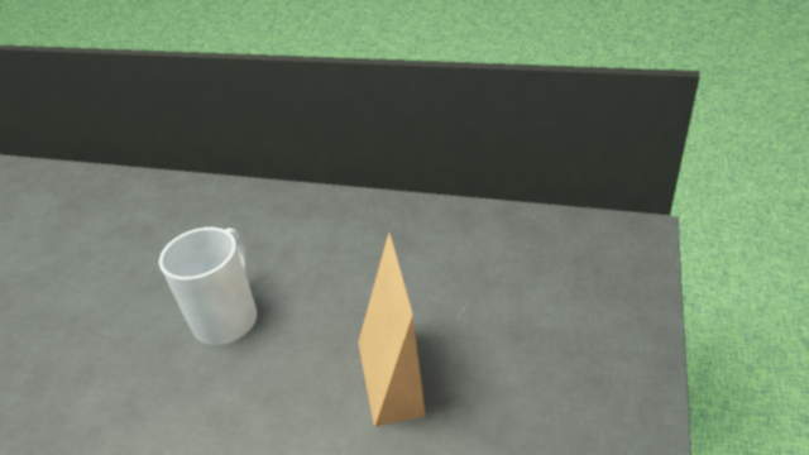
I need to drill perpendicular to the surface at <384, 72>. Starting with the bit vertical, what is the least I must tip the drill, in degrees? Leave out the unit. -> 90
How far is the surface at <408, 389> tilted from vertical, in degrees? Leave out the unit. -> 0
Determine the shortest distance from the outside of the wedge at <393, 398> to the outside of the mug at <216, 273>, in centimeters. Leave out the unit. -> 15.2
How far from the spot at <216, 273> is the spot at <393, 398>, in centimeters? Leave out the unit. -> 26.5
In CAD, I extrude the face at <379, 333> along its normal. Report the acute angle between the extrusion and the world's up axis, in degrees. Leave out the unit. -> 71
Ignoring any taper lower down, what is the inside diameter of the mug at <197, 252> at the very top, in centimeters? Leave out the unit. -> 8.9
